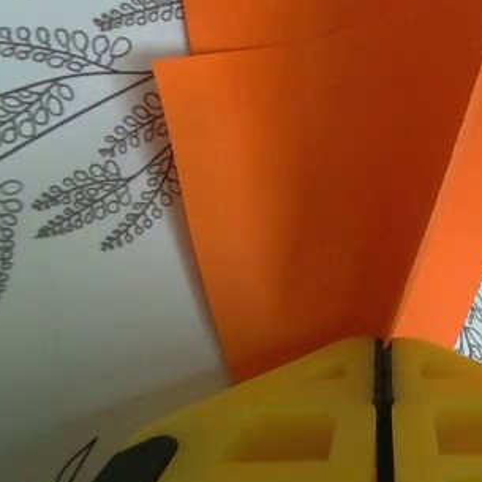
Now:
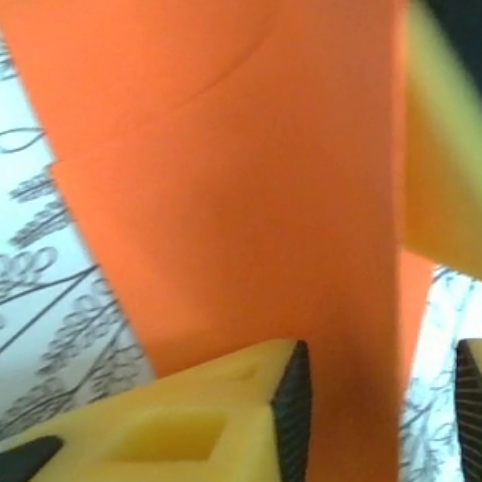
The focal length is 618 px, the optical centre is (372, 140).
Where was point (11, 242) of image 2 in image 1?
[94, 22]
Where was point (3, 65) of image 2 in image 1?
out of view
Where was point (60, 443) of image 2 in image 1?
on the gripper
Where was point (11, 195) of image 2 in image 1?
out of view
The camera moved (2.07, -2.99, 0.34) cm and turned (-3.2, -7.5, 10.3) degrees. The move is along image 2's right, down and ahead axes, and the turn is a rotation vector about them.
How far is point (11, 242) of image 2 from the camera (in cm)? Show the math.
In image 1: (94, 22)
Lens distortion: small
Without the rotation = (94, 22) rotated by (3.2, 7.5, -10.3) degrees = (165, 36)
Disparity in y = 36 − 242 = -206 px
Pixels from centre = 36 − 140 = -104 px
Depth = (focal length × move down − pixels from centre × move ahead) ÷ disparity = (618 × (-2.99) − (-104) × 0.34) ÷ (-206) = (-1847.82 − (-35.36)) ÷ (-206) = -1812.46 ÷ (-206) = 8.8 cm
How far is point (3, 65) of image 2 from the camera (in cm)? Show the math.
In image 1: out of view, so can't triangulate
Estimated depth ≈ 9.2 cm
